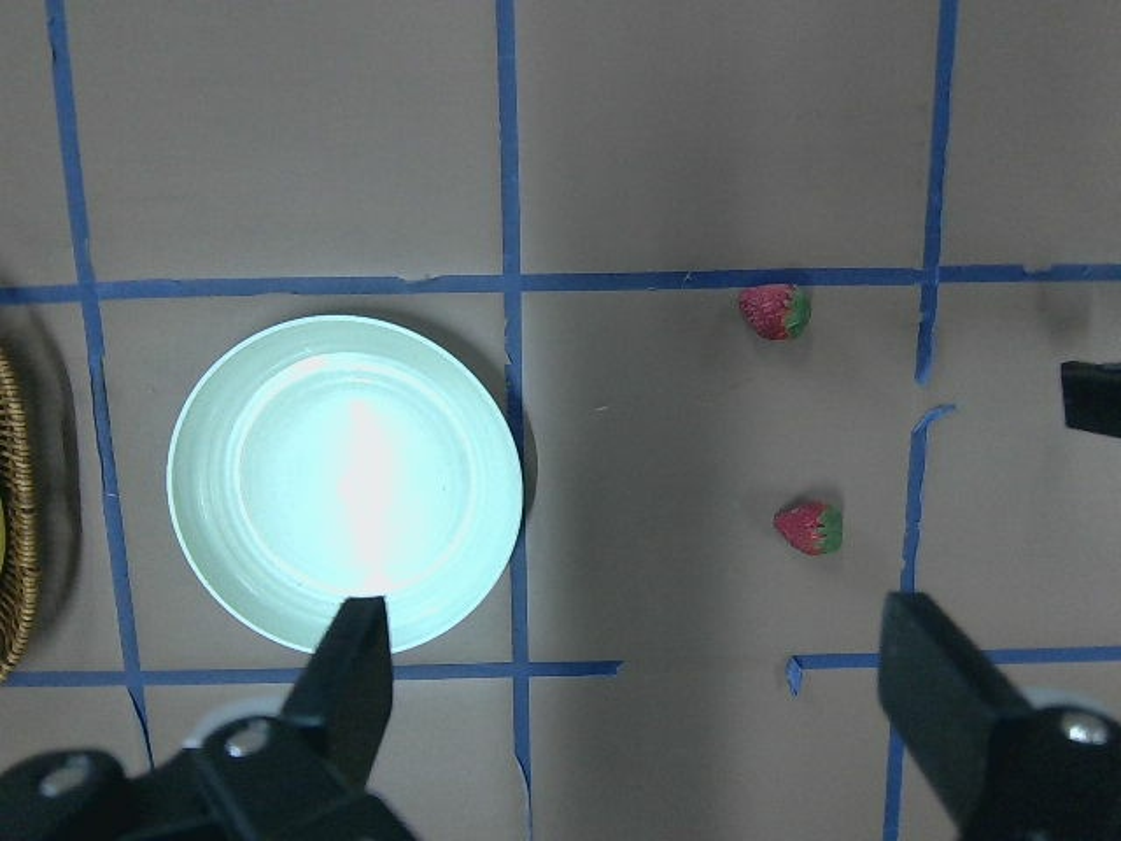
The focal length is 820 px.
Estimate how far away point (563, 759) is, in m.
0.520
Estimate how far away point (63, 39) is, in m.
0.433
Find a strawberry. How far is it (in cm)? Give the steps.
Location: (776, 307)
Edges: (743, 311), (810, 311)
Size in the image = 810 - 743 = 67 px
Actual size ~ 3.5 cm
Distance = focal length * actual size / size in the image = 820 * 3.5 / 67 = 42.8 cm
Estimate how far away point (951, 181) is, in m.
0.455
